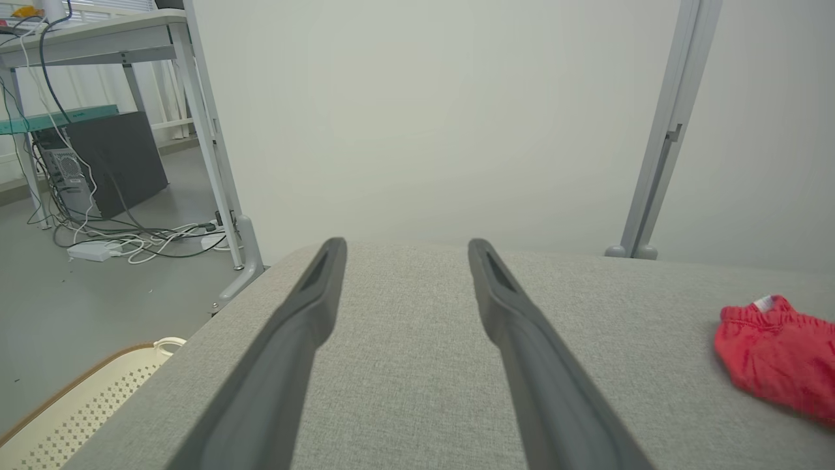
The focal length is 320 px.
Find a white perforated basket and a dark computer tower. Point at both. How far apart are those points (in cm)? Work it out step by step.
White perforated basket: at (111, 380), depth: about 52.5 cm
Dark computer tower: at (111, 141), depth: about 142.6 cm
Offset across the image: about 112.2 cm
Depth offset = 142.6 - 52.5 = 90.1 cm
Distance = sqrt(offset across the image^2 + depth offset^2) = sqrt(112.2^2 + 90.1^2) = 143.9 cm
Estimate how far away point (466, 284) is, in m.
0.37
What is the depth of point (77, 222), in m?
1.37
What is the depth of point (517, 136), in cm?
63.5
